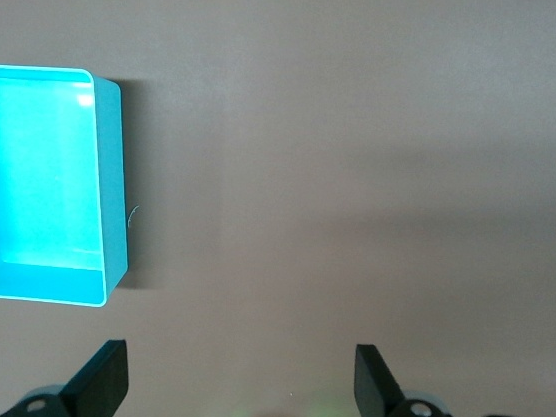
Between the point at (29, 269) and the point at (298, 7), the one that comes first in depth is the point at (298, 7).
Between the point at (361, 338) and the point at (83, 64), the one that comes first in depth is the point at (83, 64).
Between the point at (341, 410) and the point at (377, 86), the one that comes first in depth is the point at (377, 86).
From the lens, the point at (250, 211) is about 609 millimetres away.
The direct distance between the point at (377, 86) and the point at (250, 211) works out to 262 millimetres.
